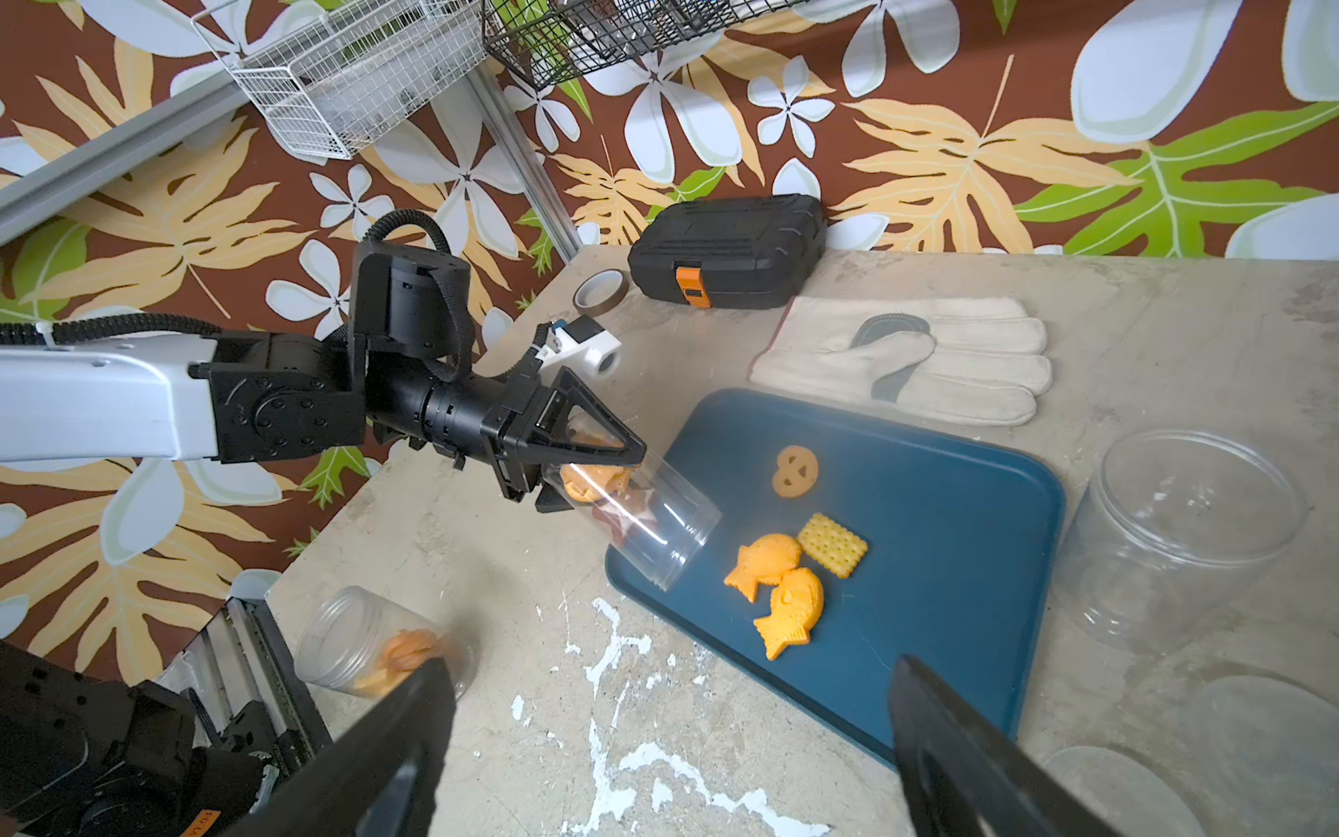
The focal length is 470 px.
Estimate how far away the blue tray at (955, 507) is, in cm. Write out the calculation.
Actual size: about 22.1 cm
Opposite edges: (797, 705), (864, 416)
Apparent size = sqrt((864 - 797)^2 + (705 - 416)^2) = 297 px
Distance = focal length * actual size / apparent size = 470 * 22.1 / 297 = 35.0 cm
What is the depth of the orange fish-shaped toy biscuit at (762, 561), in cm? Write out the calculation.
Actual size: about 5.6 cm
Opposite edges: (735, 586), (791, 537)
Apparent size = sqrt((791 - 735)^2 + (586 - 537)^2) = 74 px
Distance = focal length * actual size / apparent size = 470 * 5.6 / 74 = 35.6 cm
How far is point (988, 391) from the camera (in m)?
0.379
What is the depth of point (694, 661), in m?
0.357
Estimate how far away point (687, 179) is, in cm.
66.7
